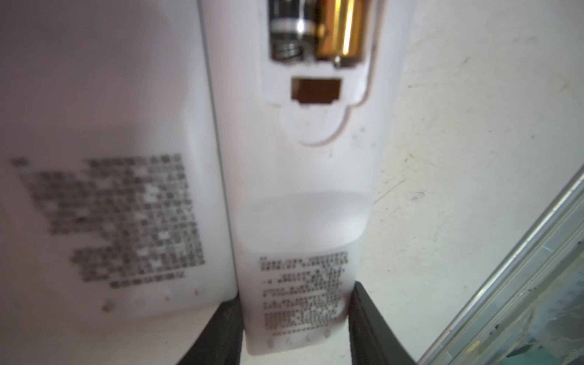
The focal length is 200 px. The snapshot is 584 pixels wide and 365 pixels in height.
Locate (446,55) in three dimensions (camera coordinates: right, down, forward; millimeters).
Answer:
(54, -41, 72)

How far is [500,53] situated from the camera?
7.6 cm

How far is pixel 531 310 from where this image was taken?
180mm

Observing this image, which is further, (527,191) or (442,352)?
(442,352)

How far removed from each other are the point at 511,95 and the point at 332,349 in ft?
0.534

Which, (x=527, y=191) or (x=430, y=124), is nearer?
(x=430, y=124)

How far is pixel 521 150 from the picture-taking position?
0.100 metres

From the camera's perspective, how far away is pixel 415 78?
0.238 ft

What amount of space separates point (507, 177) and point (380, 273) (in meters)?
0.080

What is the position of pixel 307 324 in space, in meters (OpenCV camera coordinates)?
(0.005, 0.053, 0.081)

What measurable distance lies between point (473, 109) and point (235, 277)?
112 mm

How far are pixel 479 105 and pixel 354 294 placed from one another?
0.290ft

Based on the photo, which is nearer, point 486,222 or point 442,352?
point 486,222

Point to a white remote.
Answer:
[300, 176]

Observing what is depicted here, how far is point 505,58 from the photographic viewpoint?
0.077m

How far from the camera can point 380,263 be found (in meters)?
0.111

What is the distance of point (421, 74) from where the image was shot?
2.86 inches

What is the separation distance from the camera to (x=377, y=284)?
11.9 centimetres
